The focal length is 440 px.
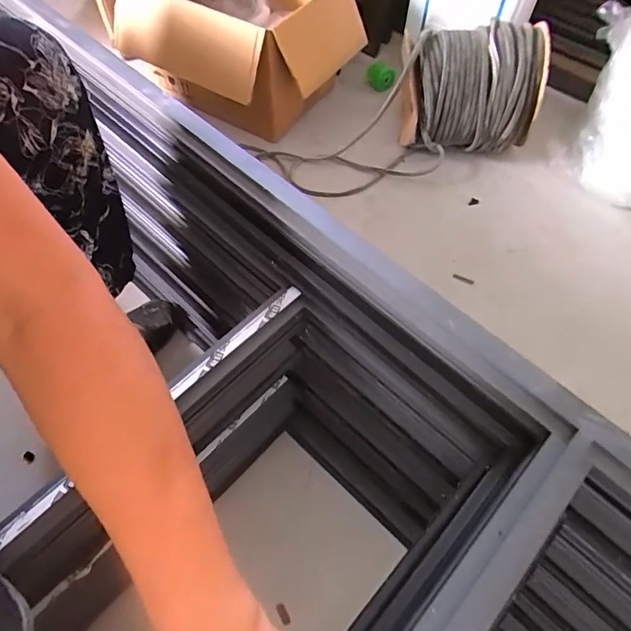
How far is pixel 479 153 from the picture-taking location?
1.053 metres

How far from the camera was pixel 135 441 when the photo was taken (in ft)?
0.791

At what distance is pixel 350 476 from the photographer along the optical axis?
2.177 feet

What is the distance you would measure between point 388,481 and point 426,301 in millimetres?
304

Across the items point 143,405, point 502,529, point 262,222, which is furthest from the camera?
point 262,222

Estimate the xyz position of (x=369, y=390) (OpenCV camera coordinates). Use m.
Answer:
(0.063, 0.086, 0.509)

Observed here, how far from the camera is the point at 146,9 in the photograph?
0.998 meters

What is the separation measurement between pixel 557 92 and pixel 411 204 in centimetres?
63.5

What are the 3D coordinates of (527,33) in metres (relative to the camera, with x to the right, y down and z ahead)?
(0.443, -0.589, 0.916)

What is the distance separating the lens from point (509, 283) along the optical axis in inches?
35.31

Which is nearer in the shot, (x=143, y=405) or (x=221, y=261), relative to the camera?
(x=143, y=405)

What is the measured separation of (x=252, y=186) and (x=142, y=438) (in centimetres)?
32.3

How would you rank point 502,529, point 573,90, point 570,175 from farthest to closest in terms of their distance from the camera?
point 573,90 > point 570,175 > point 502,529

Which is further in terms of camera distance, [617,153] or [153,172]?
[617,153]

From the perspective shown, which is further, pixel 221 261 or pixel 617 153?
pixel 617 153

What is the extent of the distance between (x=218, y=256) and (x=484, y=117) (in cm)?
70.1

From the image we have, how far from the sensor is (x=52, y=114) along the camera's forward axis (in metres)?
0.419

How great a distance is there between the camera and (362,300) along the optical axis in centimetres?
45.1

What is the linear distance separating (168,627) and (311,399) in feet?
1.252

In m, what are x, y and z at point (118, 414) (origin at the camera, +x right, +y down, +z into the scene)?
(-0.106, 0.053, 0.236)

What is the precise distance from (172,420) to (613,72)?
1104mm

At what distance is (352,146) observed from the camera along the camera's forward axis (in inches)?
41.68

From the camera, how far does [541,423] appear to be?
0.364 metres
